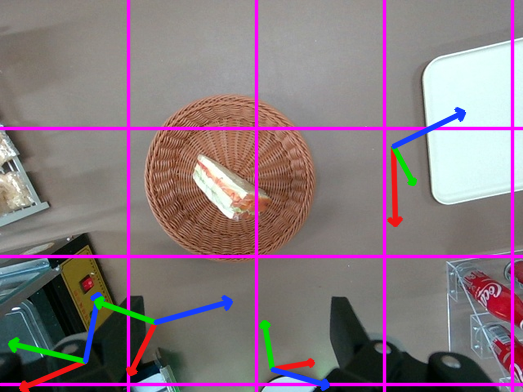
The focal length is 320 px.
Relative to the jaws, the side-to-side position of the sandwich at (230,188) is 3.8 cm to the left.
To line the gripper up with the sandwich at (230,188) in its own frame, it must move 1.6 cm up.
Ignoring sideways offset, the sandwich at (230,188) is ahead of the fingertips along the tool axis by 33.8 cm.
